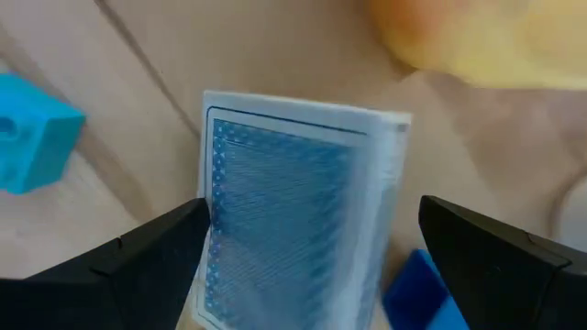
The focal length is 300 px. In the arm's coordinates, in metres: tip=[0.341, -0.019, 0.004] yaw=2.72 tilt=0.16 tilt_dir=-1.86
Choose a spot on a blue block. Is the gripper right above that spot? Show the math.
Blue block: at (41, 123)
Going straight down, the gripper lands at: (321, 214)
Gap right in the picture ≈ -0.094 m
Gap up in the picture ≈ 0.033 m
Picture right, in the arm's axes = (cos(yaw), sin(yaw)) = (cos(2.72), sin(2.72)) = (-0.912, 0.409)
Picture up, in the arm's axes = (-sin(yaw), cos(yaw)) = (-0.409, -0.912)
Move = gap right · picture right + gap up · picture up = -0.094 · (-0.912, 0.409) + 0.033 · (-0.409, -0.912) = (0.072, -0.069) m
New position = tip + move = (0.341, -0.019) + (0.072, -0.069) = (0.413, -0.088) m
Length of the move = √(0.072² + (-0.069)²) = 0.100 m
Lined up (within 0.02 m)? 0.100 ≥ 0.02, so no
